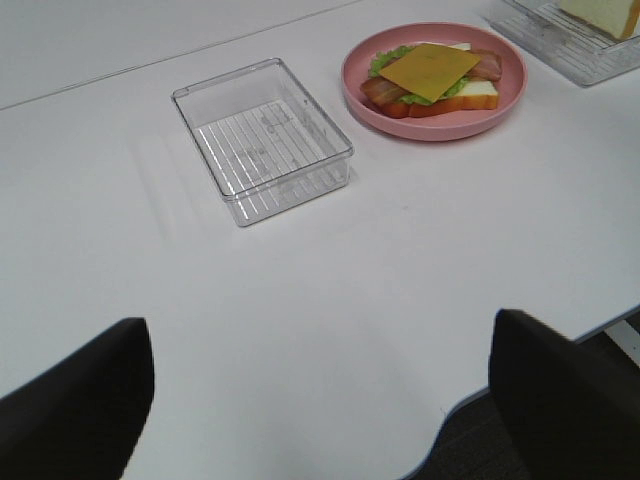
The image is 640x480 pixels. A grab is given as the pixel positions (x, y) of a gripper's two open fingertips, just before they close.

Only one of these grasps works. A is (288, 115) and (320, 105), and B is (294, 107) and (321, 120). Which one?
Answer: A

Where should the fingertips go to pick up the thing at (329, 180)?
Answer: [[291, 126], [325, 105]]

